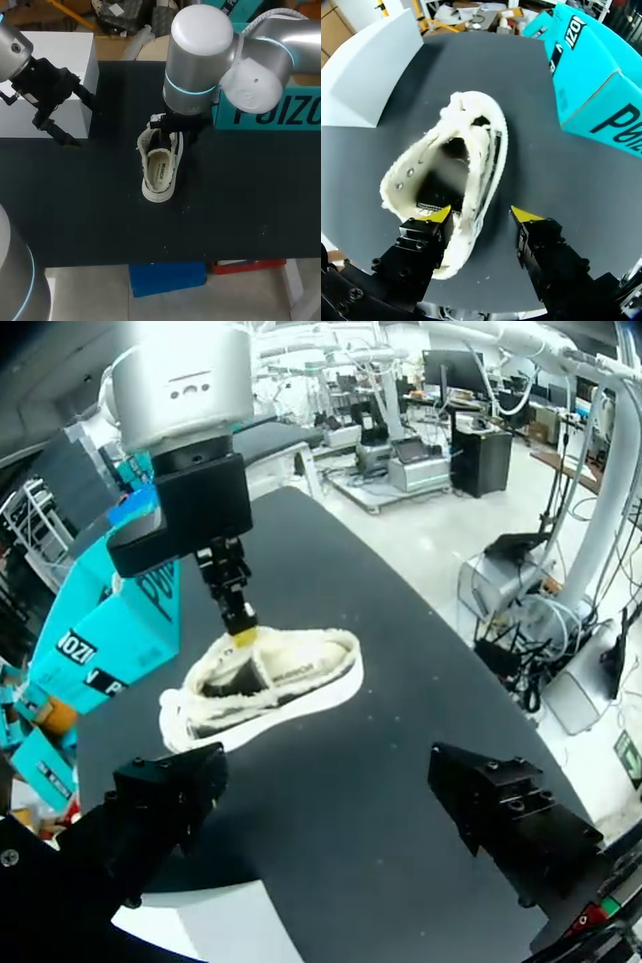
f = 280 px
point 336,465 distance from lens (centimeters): 243.8
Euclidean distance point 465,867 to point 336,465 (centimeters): 301.5
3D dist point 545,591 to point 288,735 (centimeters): 131.0
